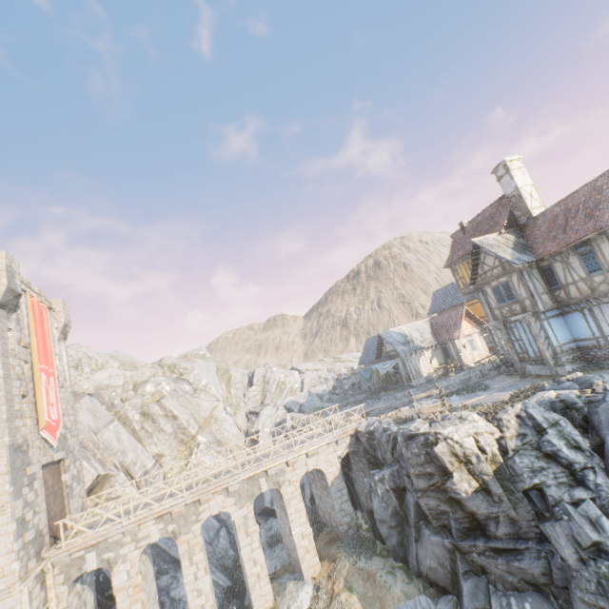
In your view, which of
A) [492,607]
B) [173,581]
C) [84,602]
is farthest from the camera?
[173,581]

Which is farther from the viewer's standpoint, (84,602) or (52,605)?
(84,602)

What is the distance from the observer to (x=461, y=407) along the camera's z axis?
17578mm

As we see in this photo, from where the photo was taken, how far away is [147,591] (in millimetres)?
15922

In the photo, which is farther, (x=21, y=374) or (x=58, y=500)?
(x=58, y=500)

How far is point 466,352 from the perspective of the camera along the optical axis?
32438mm

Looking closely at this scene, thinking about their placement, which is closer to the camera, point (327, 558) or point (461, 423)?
point (461, 423)

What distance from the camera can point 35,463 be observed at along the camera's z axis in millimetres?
15117

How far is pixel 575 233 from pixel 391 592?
20.8 meters

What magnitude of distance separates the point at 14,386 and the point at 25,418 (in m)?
1.68

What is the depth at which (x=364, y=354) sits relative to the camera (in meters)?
40.8

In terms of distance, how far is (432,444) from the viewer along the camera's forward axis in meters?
14.5

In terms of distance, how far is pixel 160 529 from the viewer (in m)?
16.1

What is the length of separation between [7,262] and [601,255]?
30361mm

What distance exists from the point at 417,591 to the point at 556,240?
20.1m

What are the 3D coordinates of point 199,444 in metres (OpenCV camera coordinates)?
(-10.90, 14.55, 31.56)

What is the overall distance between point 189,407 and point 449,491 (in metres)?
28.4

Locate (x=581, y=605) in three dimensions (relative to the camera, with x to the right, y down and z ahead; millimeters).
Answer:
(9294, 10092, 10203)

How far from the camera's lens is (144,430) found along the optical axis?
99.4 feet

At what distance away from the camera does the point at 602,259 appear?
619 inches

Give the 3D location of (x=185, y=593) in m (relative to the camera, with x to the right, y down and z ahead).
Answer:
(-7.65, 18.49, 19.50)

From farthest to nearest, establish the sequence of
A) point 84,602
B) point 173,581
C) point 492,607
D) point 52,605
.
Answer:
point 173,581 → point 84,602 → point 52,605 → point 492,607

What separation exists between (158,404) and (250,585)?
20387 mm
